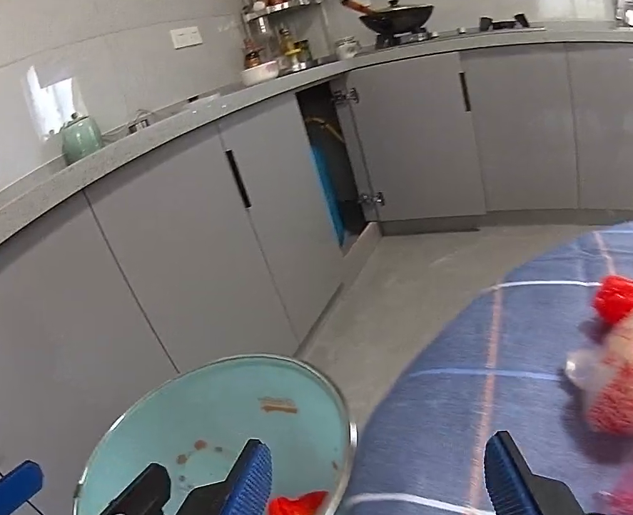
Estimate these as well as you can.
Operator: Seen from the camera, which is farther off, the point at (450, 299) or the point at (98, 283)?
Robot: The point at (450, 299).
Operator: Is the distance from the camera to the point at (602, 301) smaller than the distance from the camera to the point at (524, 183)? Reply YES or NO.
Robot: YES.
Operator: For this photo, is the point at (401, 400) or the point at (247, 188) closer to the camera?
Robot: The point at (401, 400).
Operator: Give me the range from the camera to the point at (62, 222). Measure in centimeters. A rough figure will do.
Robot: Approximately 63 centimetres.
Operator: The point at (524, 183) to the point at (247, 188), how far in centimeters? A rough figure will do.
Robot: Approximately 108 centimetres.
